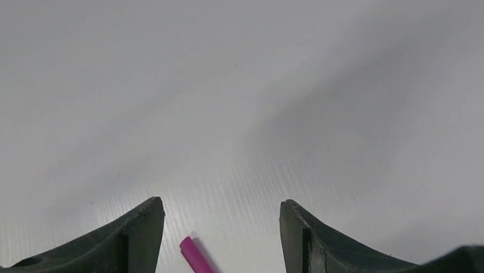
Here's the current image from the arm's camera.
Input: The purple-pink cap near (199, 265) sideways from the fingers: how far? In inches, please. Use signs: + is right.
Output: -0.9
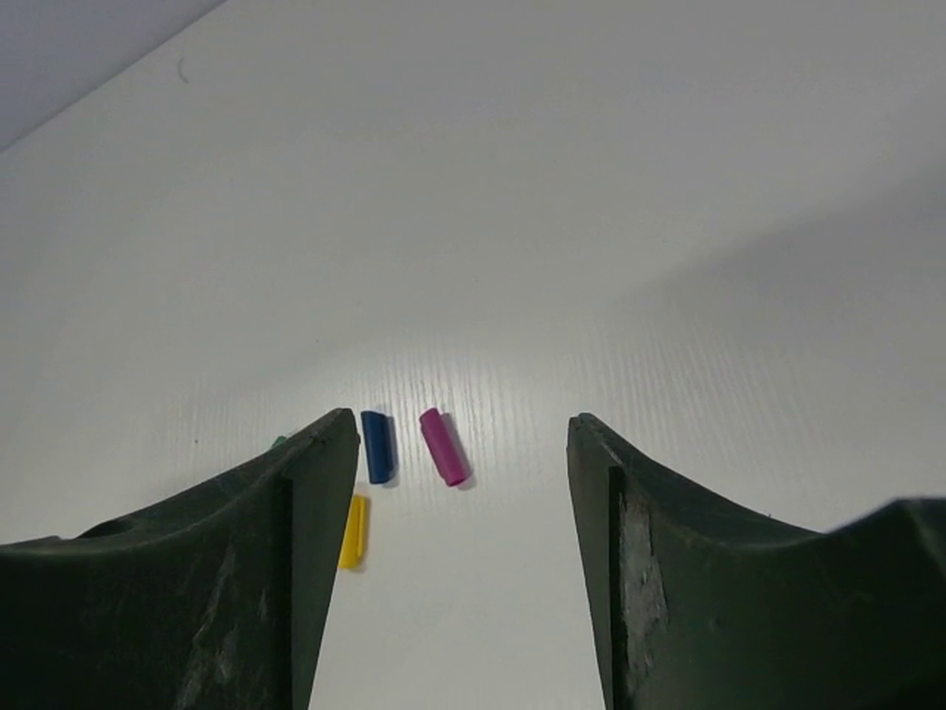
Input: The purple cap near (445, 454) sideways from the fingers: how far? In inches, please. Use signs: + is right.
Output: -0.7
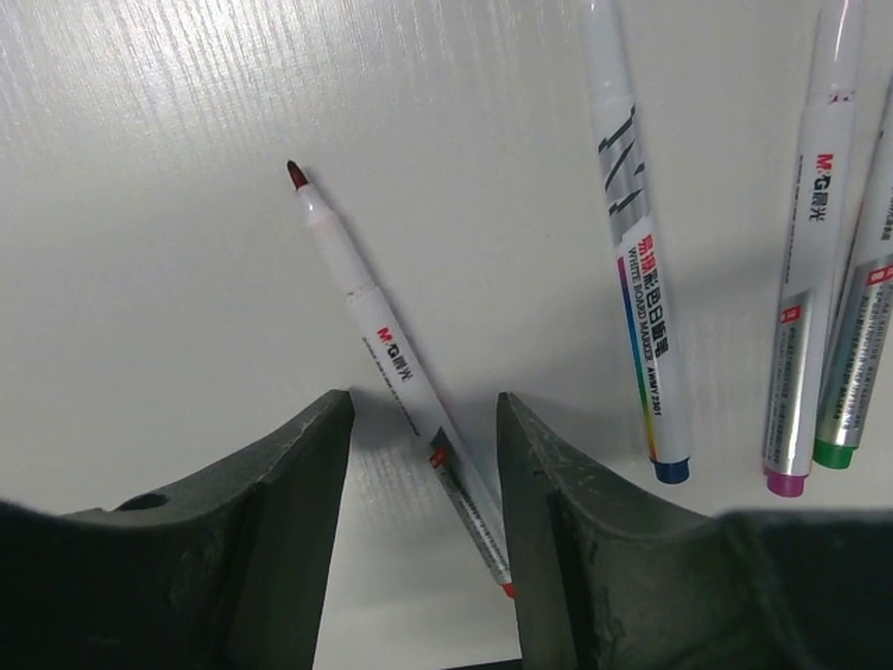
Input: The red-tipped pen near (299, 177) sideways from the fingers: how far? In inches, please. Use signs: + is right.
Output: -1.4
